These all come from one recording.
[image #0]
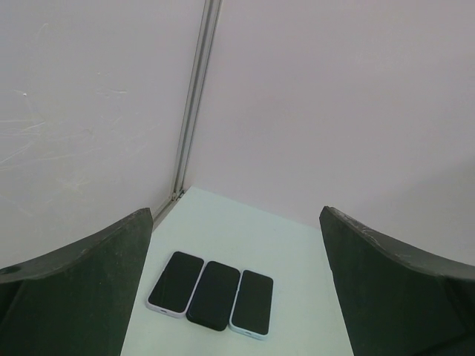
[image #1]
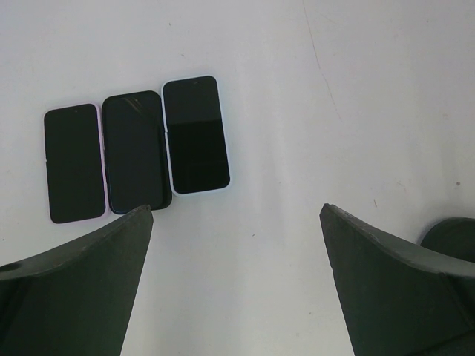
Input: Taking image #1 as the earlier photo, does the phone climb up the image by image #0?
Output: No
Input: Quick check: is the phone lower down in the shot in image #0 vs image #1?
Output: Yes
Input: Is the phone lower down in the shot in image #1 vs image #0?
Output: No
